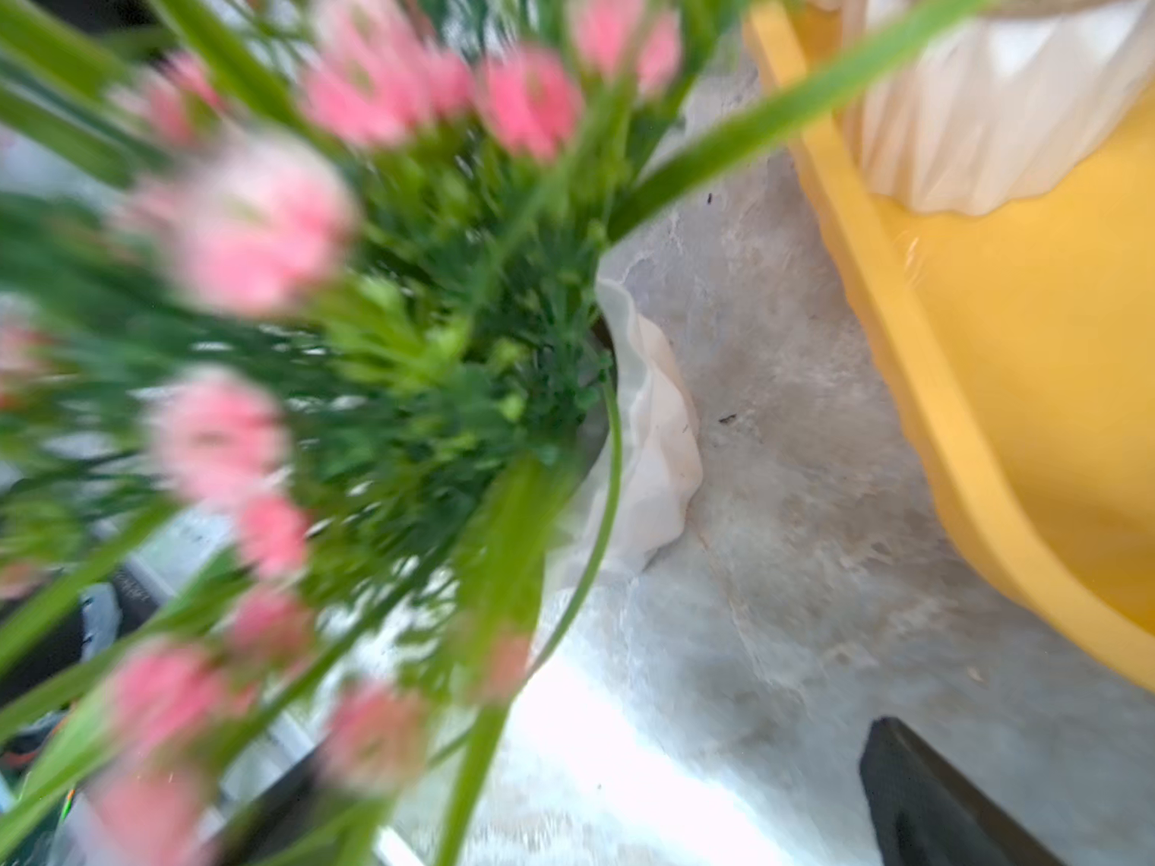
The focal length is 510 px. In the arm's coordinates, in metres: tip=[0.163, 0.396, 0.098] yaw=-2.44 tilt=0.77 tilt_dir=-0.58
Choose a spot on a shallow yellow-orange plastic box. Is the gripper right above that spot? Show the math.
Shallow yellow-orange plastic box: pixel (1139, 386)
Going straight down, the gripper lands at: (700, 683)
Gap right in the picture ≈ 0.138 m
Gap up in the picture ≈ 0.085 m
Picture right, in the arm's axes = (cos(yaw), sin(yaw)) = (cos(-2.44), sin(-2.44)) = (-0.764, -0.645)
Picture up, in the arm's axes = (-sin(yaw), cos(yaw)) = (0.645, -0.764)
Move = gap right · picture right + gap up · picture up = 0.138 · (-0.764, -0.645) + 0.085 · (0.645, -0.764) = (-0.051, -0.154) m
Target = tip + move = (0.163, 0.396) + (-0.051, -0.154) = (0.112, 0.242) m
Length of the move = √((-0.051)² + (-0.154)²) = 0.162 m
Lined up (within 0.02 m)? 0.162 ≥ 0.02, so no
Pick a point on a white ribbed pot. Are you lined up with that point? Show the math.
White ribbed pot: pixel (972, 129)
Going straight down, the gripper lands at: (700, 683)
Gap right in the picture ≈ 0.094 m
Gap up in the picture ≈ 0.154 m
Picture right, in the arm's axes = (cos(yaw), sin(yaw)) = (cos(-2.44), sin(-2.44)) = (-0.764, -0.645)
Picture up, in the arm's axes = (-sin(yaw), cos(yaw)) = (0.645, -0.764)
Move = gap right · picture right + gap up · picture up = 0.094 · (-0.764, -0.645) + 0.154 · (0.645, -0.764) = (0.028, -0.178) m
Target = tip + move = (0.163, 0.396) + (0.028, -0.178) = (0.191, 0.218) m
Length of the move = √(0.028² + (-0.178)²) = 0.180 m
Lined up (within 0.02 m)? 0.180 ≥ 0.02, so no
